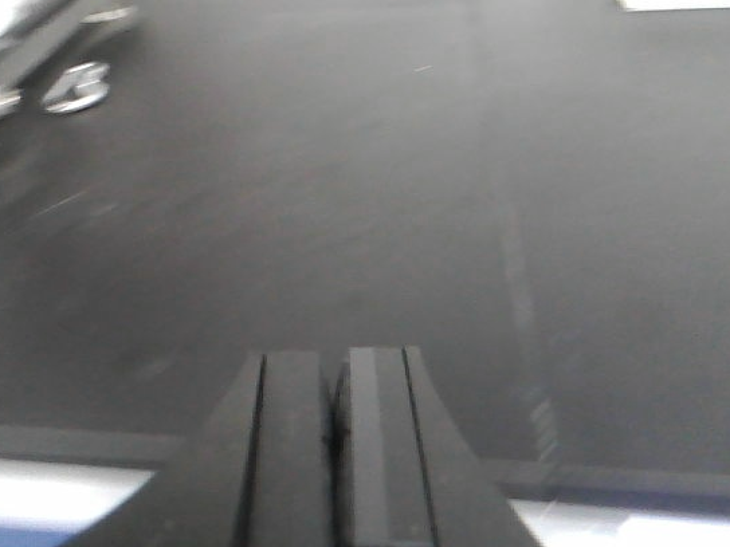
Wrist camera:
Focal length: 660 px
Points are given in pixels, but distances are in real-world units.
Q: What is the distance between the spot at pixel x=519, y=50 and the spot at pixel x=310, y=294, measured point to point?
A: ~36.1 cm
Q: Tell me how far into the scene the spot at pixel x=519, y=50 sits, measured from the camera.
A: ~58.9 cm
Q: Can you see whether the spot at pixel x=548, y=50 or the spot at pixel x=577, y=506 is farther from the camera?
A: the spot at pixel x=548, y=50
Q: Range to the spot at pixel x=603, y=330?
A: ~32.2 cm
Q: Where along the depth axis is the spot at pixel x=171, y=404, counting from the camera?
A: ~29.6 cm
Q: In the actual world, the spot at pixel x=577, y=506 is how far from the spot at pixel x=603, y=330?
A: ~9.5 cm
Q: Estimate the true distance between the spot at pixel x=548, y=50 and the spot at pixel x=171, y=404.
A: ~45.9 cm
Q: Estimate the camera's range to the spot at pixel x=438, y=18.
A: ~66.8 cm
